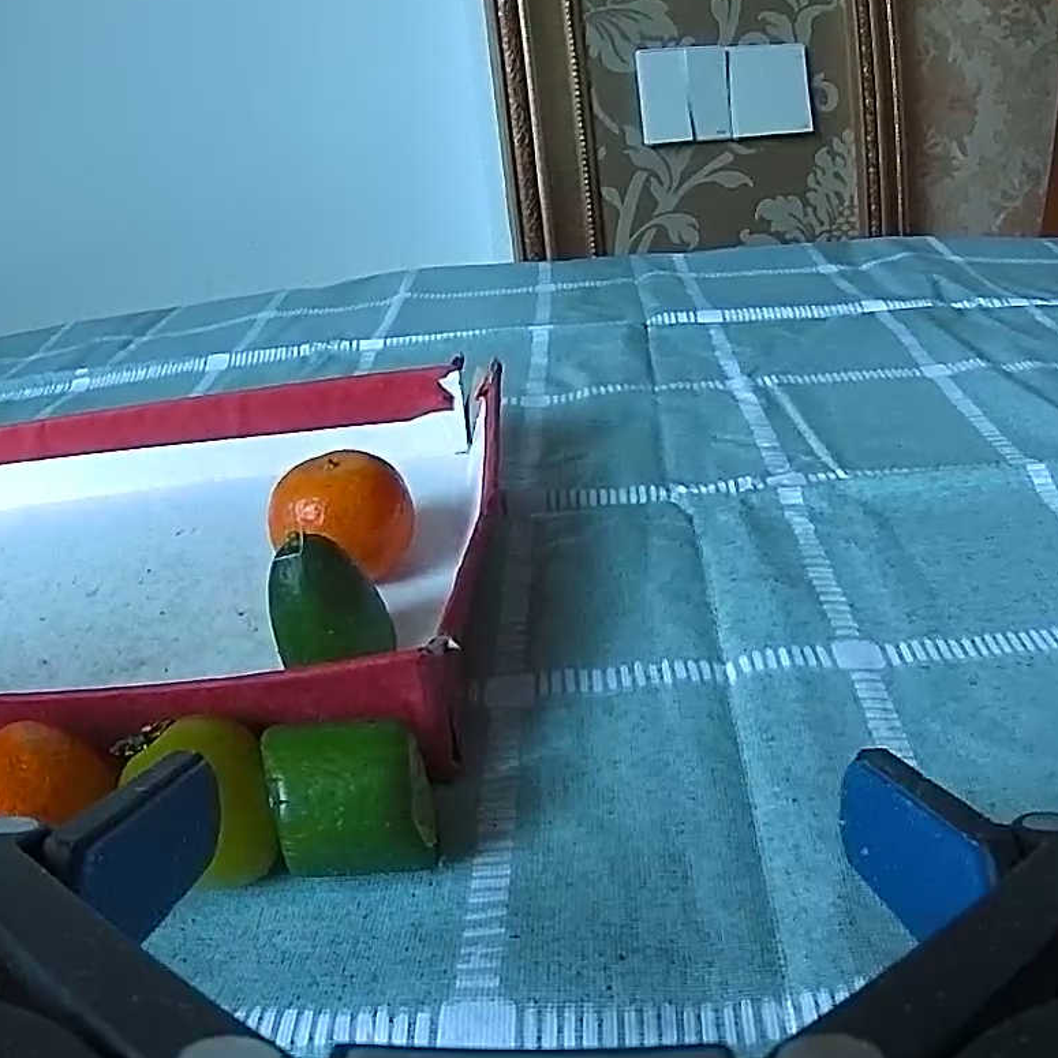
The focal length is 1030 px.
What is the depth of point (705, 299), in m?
0.56
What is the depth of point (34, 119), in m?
0.82
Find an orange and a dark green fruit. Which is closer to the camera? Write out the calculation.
Orange: at (348, 498), depth ≈ 29.6 cm
Dark green fruit: at (325, 609), depth ≈ 25.3 cm
Compare the depths: 25.3 < 29.6
Closer to the camera: dark green fruit
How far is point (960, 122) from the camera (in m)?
1.01
